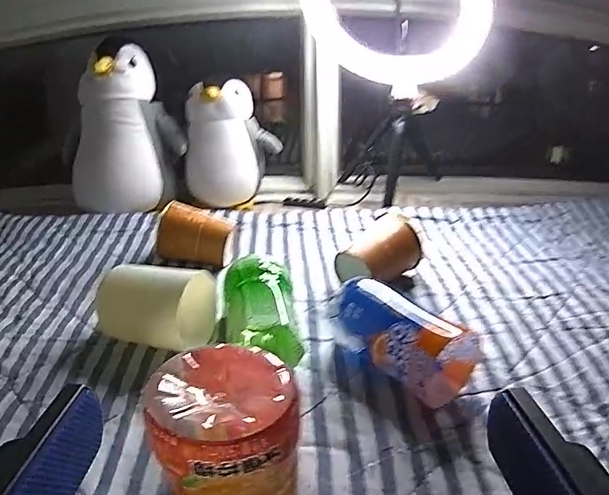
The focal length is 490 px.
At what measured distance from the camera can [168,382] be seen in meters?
0.254

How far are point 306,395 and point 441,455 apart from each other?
0.119 meters

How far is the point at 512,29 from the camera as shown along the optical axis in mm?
780

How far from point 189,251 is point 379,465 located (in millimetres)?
352

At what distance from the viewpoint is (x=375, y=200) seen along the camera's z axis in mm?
823

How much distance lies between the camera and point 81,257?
2.016 feet

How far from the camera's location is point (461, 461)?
0.311 m

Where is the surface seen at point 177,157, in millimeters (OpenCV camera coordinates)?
(-207, -147, 778)

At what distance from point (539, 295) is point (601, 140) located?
1.849 ft

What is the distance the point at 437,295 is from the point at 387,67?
1.190 ft

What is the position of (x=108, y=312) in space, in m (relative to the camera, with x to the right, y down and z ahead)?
(-0.178, 0.059, 0.423)

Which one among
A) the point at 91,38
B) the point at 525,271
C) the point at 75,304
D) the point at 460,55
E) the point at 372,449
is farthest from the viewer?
the point at 91,38

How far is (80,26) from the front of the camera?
73.3cm

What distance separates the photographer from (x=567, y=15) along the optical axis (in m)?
0.723

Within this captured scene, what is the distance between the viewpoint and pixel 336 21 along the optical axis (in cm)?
67.4

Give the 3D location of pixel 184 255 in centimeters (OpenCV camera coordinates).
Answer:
(-14.2, 0.9, 57.6)

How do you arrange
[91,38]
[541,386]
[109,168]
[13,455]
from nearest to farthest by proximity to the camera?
[13,455]
[541,386]
[109,168]
[91,38]

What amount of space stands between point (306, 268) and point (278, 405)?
0.351 m

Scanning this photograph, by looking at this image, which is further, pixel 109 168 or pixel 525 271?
pixel 109 168

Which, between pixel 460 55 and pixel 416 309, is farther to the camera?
pixel 460 55

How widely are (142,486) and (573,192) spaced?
89.9cm

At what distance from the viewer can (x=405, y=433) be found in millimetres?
341
